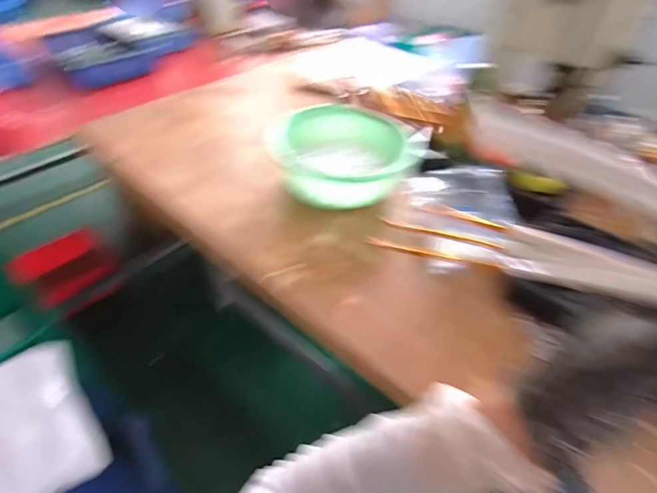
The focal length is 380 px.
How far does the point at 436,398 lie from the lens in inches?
10.52

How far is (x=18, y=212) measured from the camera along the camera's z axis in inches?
79.29

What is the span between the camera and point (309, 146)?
34.34 inches

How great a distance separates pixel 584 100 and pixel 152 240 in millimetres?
1496

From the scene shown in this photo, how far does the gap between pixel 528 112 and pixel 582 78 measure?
0.162 metres

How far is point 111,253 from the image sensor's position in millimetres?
1488

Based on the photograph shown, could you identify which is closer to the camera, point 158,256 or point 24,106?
point 24,106

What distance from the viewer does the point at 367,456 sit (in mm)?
266

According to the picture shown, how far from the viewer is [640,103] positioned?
197.9cm

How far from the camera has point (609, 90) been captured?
869 mm

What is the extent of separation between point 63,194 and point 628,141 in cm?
258.1

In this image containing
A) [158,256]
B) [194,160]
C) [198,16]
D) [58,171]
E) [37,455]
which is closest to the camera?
[37,455]

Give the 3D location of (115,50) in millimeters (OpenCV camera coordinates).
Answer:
(-803, -739, 1426)

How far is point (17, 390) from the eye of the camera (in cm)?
69.8

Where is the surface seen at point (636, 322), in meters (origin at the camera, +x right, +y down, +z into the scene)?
(0.153, 0.038, 0.187)

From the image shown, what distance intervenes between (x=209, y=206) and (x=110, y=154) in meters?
0.347

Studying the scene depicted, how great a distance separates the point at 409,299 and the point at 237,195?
482mm

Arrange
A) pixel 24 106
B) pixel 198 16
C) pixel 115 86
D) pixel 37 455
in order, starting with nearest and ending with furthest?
pixel 37 455, pixel 24 106, pixel 115 86, pixel 198 16

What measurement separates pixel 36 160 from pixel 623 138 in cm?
247.4

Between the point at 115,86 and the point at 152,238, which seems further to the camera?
the point at 152,238

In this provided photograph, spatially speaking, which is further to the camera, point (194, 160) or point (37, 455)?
point (194, 160)

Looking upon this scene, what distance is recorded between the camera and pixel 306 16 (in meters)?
2.009

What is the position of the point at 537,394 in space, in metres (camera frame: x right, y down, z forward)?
(0.116, 0.082, 0.210)
